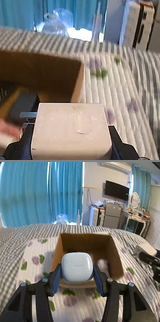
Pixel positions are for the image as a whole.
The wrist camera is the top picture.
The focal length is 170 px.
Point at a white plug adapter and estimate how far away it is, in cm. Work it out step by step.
Position in the image: (71, 135)
Opposite edges: (32, 137), (110, 136)
Size in the image = sqrt((110 - 32)**2 + (137 - 136)**2) = 78 px
Real size ~ 4.9 cm
Depth = focal length * real size / size in the image = 170 * 4.9 / 78 = 10.7 cm
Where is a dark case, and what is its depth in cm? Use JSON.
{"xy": [23, 105], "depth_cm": 32.0}
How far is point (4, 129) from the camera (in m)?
0.31
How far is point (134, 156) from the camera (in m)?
0.08
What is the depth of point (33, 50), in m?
0.50
